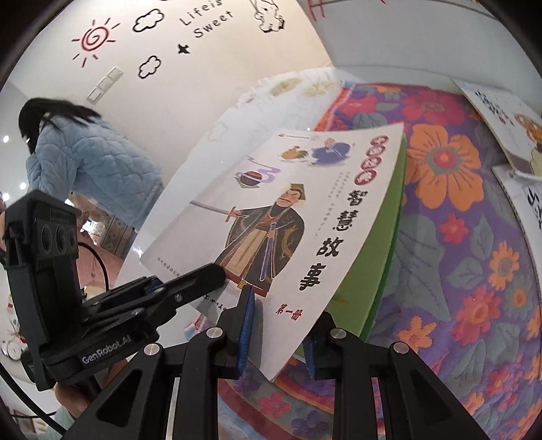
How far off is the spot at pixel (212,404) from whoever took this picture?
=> 4.4 cm
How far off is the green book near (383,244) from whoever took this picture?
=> 13.7 cm
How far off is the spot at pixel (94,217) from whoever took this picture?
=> 91.7 cm
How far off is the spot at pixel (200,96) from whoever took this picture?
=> 106.4 cm
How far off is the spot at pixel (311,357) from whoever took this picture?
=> 6.5 cm
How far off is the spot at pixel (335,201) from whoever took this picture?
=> 12.1 cm
